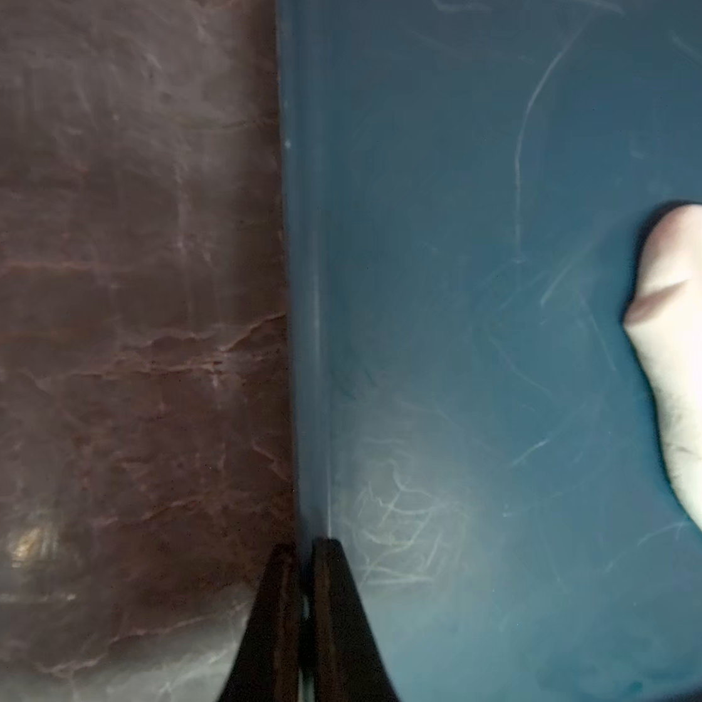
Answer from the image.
Is the gripper's aim off the soft white irregular dough seen at (694, 308) by no more than 5 cm?
A) Yes
B) No
-> B
For alignment with the blue tray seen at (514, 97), would you move the gripper left or right?
A) right
B) left
-> A
How far does the hand have to reach forward to get level with the blue tray?
A) 3 cm
B) 8 cm
C) 4 cm
-> C
The soft white irregular dough seen at (694, 308): still ahead of the fingertips after they advance 1 cm in the direction they face?
A) No
B) Yes
-> B
